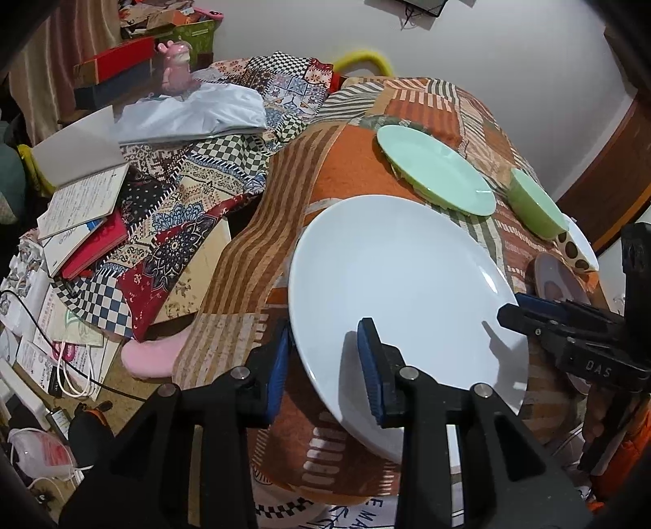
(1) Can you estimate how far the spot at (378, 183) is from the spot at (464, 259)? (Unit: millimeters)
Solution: It's about 106 millimeters.
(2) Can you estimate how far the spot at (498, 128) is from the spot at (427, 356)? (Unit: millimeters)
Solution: It's about 866 millimeters.
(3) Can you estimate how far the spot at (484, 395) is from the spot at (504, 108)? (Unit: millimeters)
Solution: It's about 1969 millimeters.
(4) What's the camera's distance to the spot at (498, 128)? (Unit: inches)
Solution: It's 23.7 inches away.
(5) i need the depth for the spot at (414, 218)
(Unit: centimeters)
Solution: Its depth is about 18.8 centimeters.
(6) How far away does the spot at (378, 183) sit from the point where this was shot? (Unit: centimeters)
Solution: Around 22.6 centimeters.
